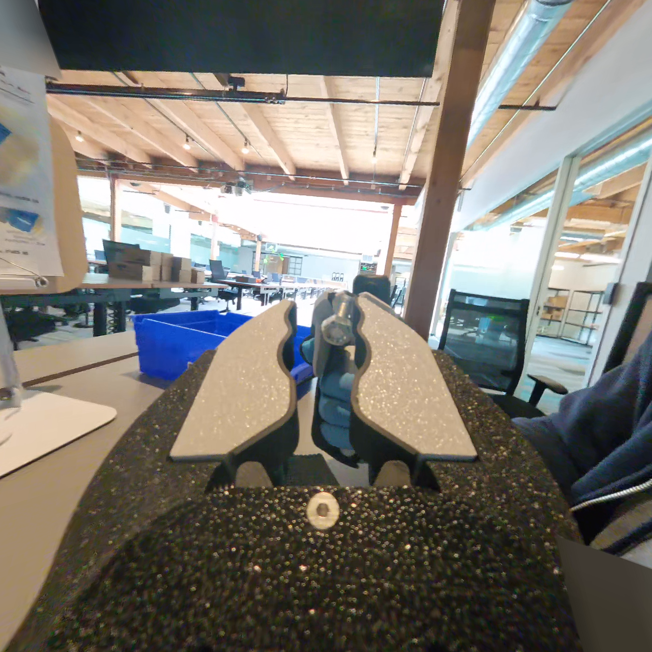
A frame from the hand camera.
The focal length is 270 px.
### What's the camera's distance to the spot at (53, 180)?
about 0.349 metres

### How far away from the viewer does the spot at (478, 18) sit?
about 1.554 metres

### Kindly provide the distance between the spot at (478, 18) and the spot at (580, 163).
about 1.777 metres

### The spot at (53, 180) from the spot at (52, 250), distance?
about 0.088 metres

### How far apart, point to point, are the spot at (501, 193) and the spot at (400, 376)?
about 4.836 metres

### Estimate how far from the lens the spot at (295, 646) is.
about 0.036 metres

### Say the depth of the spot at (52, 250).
about 0.353 metres

